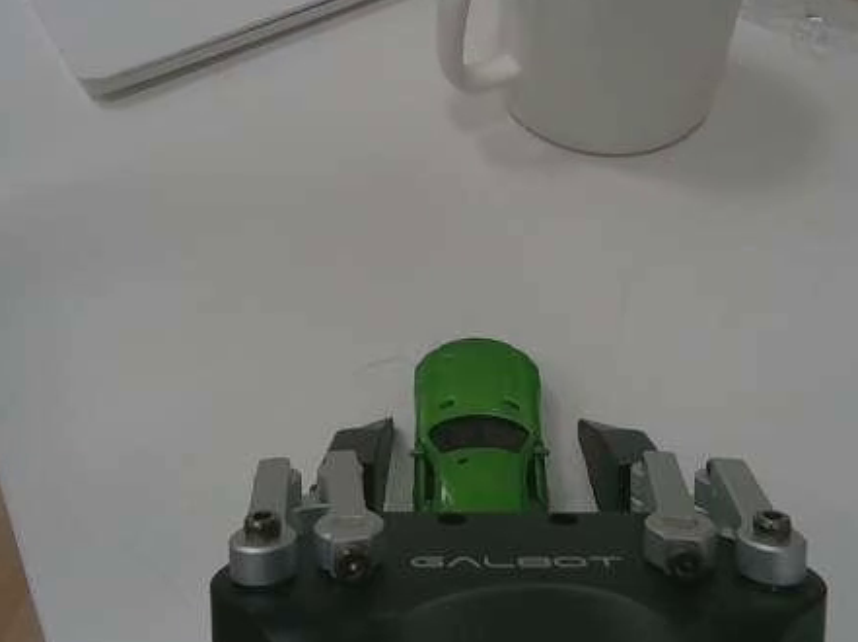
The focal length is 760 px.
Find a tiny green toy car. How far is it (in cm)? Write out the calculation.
Location: (481, 452)
Opposite edges: (417, 426), (539, 426)
Apparent size = 539 - 417 = 122 px
True size ≈ 3.3 cm
Distance = focal length * true size / apparent size = 760 * 3.3 / 122 = 20.6 cm
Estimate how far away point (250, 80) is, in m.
0.331
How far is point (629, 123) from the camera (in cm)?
29.1
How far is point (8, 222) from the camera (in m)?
0.281
